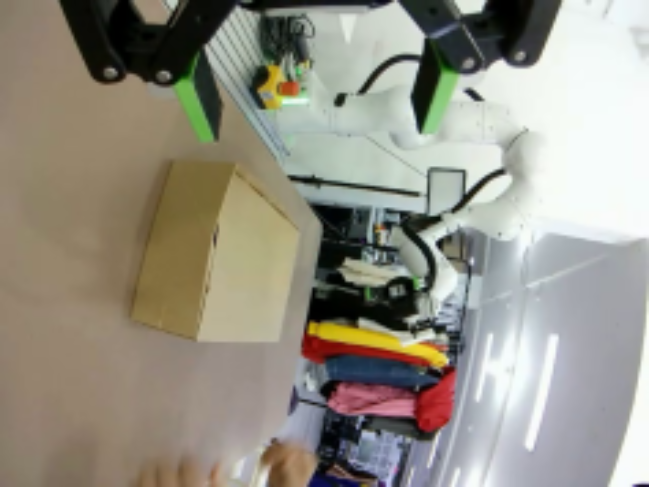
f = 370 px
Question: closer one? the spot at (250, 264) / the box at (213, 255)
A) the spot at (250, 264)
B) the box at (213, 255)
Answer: B

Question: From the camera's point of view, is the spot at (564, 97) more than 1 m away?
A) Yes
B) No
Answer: A

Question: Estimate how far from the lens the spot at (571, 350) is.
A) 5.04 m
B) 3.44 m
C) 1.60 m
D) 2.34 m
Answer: D

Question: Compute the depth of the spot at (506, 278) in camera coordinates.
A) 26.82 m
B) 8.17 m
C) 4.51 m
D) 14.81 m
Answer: C

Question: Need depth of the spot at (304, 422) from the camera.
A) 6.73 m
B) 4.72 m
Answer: B

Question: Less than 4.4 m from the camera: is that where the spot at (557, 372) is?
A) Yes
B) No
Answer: A

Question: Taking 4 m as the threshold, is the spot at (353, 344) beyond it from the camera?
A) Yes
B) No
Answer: B

